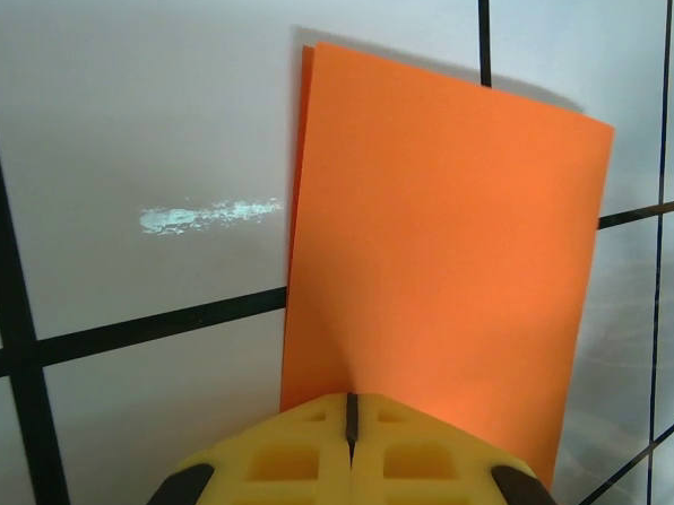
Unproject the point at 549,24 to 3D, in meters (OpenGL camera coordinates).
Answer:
(0.058, 0.062, -0.119)

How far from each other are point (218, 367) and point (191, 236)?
0.93 inches

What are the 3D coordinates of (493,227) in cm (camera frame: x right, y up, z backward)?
(4.0, 0.6, -11.4)

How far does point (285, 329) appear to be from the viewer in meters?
0.085

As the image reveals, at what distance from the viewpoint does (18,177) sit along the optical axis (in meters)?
0.061

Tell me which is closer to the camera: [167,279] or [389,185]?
[167,279]

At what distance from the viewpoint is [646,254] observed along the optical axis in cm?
16.4

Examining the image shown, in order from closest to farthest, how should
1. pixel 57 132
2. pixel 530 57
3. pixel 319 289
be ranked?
pixel 57 132 → pixel 319 289 → pixel 530 57

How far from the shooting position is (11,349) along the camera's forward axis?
6.3cm

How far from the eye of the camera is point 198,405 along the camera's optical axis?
3.07 inches

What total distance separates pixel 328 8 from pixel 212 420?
79 mm

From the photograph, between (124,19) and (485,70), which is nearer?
(124,19)

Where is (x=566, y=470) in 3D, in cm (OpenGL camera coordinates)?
(7.7, -7.4, -14.8)

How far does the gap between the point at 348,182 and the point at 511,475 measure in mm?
57

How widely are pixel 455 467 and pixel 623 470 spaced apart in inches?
6.08

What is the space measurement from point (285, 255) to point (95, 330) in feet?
0.109

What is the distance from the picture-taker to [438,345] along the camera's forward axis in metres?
0.107

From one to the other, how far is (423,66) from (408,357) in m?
0.065

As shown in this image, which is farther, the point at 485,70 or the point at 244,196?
the point at 485,70

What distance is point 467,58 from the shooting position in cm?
10.4

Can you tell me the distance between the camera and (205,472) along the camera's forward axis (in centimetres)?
6.3

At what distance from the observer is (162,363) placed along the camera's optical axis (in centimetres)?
7.4

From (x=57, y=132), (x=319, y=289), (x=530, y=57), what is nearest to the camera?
(x=57, y=132)
